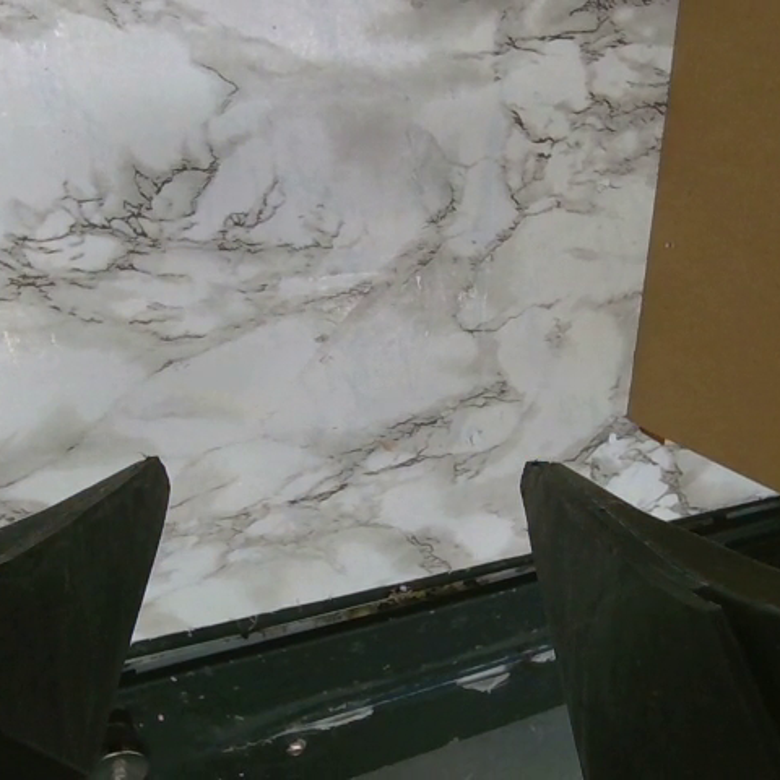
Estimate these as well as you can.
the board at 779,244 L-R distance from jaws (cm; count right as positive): +17.4
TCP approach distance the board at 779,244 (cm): 13.6
